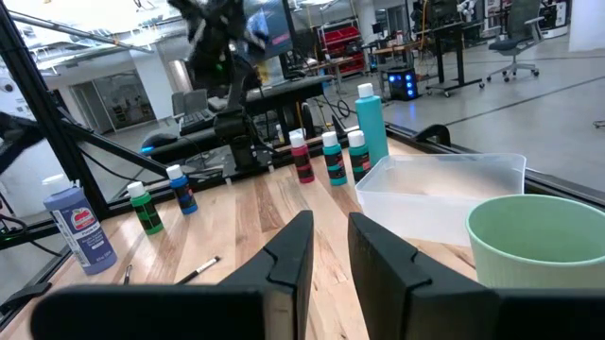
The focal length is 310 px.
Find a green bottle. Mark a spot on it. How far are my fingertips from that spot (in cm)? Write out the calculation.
Where the fingertips would meet: at (333, 225), depth ≈ 10.9 cm
Green bottle: at (142, 202), depth ≈ 55.5 cm
Forward = object depth − fingertip depth = 55.5 − 10.9 = 44.6 cm
Right of the fingertips ≈ -30.4 cm
Down from the fingertips ≈ 3.6 cm
Distance = √(forward² + right² + down²) = √(44.6² + (-30.4)² + 3.6²) = 54.1 cm
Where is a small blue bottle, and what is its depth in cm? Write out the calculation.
Location: (180, 182)
Edge pixels: (173, 165), (189, 212)
Size in pixels = √((189 − 173)² + (212 − 165)²) = 50 px
Physical size ≈ 10.2 cm
Distance = focal length × physical size / size in pixels = 310 × 10.2 / 50 = 63.2 cm
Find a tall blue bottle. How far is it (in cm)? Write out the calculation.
Location: (369, 105)
Edge pixels: (359, 126), (383, 122)
Size in pixels = √((383 − 359)² + (126 − 122)²) = 24 px
Physical size ≈ 4.3 cm
Distance = focal length × physical size / size in pixels = 310 × 4.3 / 24 = 55.5 cm
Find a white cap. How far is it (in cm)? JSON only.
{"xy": [355, 136], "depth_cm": 53.1}
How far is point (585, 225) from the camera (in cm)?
20.3
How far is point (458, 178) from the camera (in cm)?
44.2
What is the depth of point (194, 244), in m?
0.508
